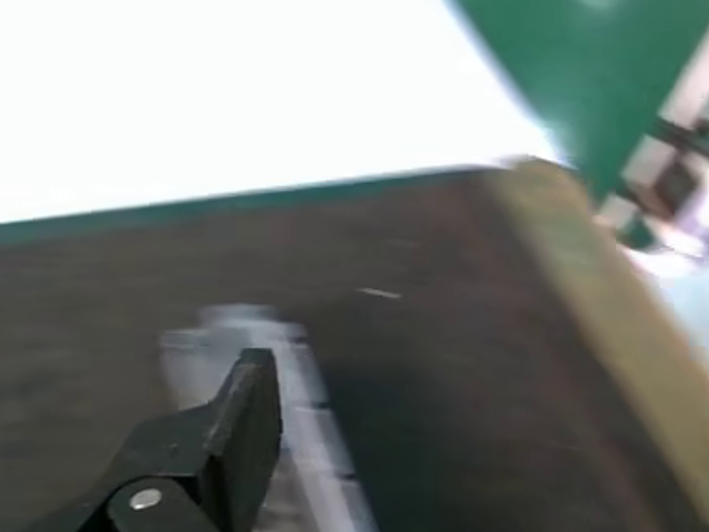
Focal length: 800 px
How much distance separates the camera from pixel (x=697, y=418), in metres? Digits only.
0.279
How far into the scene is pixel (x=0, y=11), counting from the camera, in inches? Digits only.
19.6
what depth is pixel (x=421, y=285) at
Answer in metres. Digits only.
0.308
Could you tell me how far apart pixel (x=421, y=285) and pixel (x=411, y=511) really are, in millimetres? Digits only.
94
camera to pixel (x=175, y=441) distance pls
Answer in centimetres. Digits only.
12.8
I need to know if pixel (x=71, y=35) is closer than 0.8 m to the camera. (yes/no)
yes
